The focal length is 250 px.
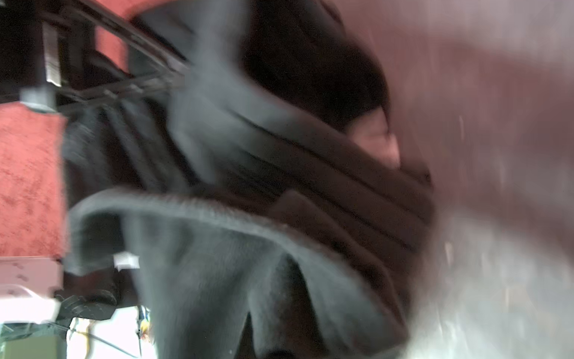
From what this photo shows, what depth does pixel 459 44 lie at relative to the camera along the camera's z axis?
0.663 ft

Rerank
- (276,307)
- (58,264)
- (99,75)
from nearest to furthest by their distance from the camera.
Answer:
(276,307) < (99,75) < (58,264)

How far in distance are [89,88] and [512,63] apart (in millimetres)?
266

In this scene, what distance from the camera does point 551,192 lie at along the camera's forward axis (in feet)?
0.521

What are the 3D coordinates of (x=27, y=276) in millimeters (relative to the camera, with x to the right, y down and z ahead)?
(-315, 110, 269)

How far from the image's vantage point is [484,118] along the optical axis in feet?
0.603

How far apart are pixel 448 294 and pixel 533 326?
1.51 inches

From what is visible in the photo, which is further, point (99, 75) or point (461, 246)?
point (461, 246)

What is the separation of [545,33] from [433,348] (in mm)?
198

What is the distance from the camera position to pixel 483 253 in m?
0.171

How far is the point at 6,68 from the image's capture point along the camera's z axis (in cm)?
11.1

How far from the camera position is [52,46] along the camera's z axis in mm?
120

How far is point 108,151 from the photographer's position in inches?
5.72

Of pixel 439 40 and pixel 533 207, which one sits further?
pixel 439 40

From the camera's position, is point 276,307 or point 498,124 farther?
point 498,124

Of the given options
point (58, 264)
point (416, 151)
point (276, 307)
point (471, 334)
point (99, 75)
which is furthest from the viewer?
point (58, 264)

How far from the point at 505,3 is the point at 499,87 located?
0.056 m

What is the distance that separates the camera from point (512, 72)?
18.0cm

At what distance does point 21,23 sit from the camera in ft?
0.365

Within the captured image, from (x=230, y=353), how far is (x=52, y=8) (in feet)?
0.582

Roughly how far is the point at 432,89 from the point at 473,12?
5.4 centimetres

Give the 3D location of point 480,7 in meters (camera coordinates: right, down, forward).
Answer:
(0.136, -0.114, 0.197)

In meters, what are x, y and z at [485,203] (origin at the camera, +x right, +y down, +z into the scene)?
(0.125, 0.015, 0.175)
